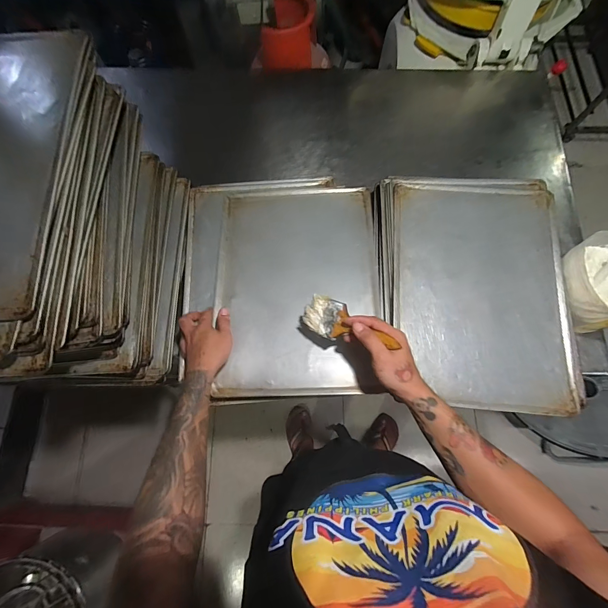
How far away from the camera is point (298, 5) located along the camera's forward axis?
973 mm

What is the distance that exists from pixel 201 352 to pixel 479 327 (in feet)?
1.670

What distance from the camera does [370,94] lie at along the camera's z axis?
34.79 inches

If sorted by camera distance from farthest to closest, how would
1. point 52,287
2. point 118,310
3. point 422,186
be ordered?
point 422,186
point 118,310
point 52,287

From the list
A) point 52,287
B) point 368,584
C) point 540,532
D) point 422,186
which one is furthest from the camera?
point 422,186

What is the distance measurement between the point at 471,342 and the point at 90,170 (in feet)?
2.348

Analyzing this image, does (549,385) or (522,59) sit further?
(522,59)

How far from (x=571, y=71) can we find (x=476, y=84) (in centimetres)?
135.3

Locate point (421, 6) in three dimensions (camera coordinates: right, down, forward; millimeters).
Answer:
(372, -945, 962)

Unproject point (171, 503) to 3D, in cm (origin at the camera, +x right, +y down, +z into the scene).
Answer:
(-15.9, 24.0, 36.4)

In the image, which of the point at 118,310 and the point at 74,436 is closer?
the point at 118,310

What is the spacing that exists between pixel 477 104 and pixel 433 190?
51.1cm

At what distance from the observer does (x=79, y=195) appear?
1.479 feet

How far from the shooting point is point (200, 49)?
155.6cm

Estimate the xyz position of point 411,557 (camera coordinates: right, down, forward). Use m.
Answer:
(0.094, 0.223, 0.267)

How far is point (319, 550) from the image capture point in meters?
0.284

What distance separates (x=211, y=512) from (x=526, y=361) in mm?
1333

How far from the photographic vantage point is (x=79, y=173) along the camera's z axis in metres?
0.454

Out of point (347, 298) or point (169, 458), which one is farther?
point (347, 298)

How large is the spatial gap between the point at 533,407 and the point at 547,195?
42.6cm

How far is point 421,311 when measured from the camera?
591 millimetres

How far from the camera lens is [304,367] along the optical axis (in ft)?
1.889

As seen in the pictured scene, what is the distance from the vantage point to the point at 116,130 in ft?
1.759
